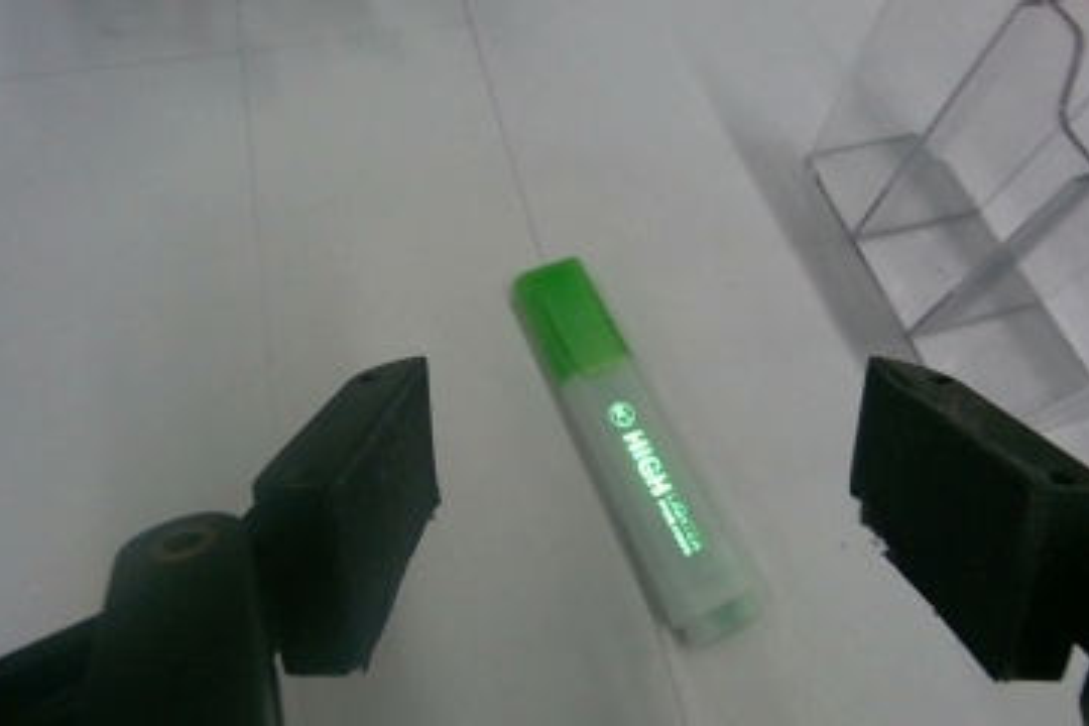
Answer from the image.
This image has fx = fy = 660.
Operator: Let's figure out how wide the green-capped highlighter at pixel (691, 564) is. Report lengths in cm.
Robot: Something like 2.3 cm.
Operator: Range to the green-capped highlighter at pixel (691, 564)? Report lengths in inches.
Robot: Close to 6.7 in.
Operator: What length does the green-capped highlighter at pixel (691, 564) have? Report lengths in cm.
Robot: About 11.7 cm.
